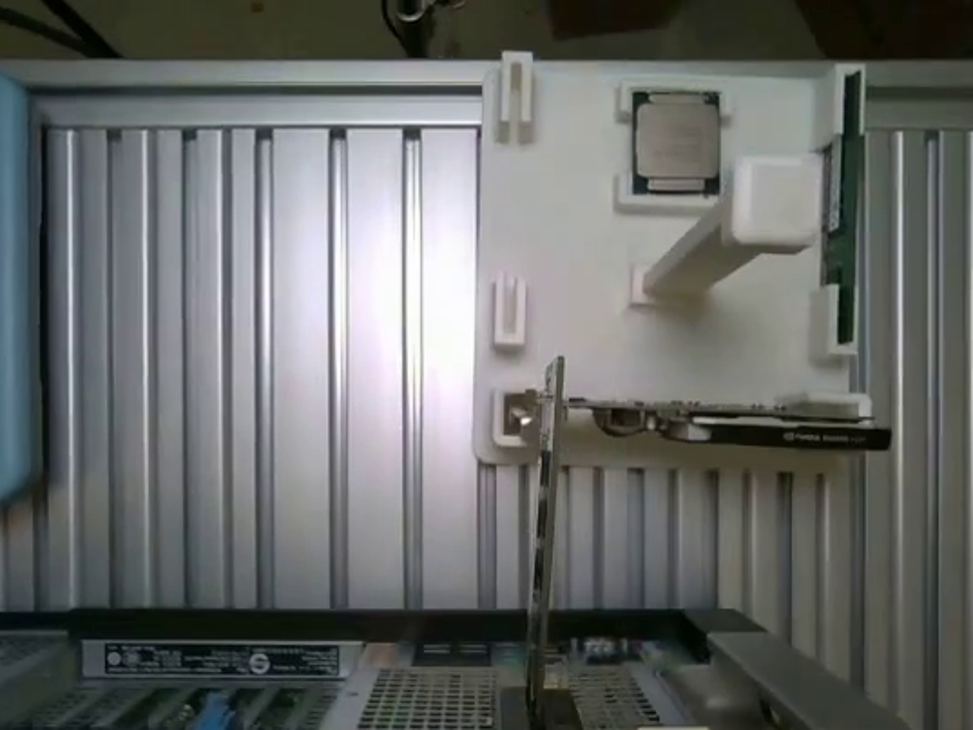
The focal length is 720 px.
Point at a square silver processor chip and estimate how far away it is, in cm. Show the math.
Pixel: (673, 122)
Edges: (676, 93), (676, 192)
Apparent span = 192 − 93 = 99 px
True span ≈ 5.0 cm
Depth = focal length × true span / apparent span = 720 × 5.0 / 99 = 36.4 cm
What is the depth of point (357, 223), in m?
0.378
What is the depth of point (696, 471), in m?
0.383
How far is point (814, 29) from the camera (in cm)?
124.1
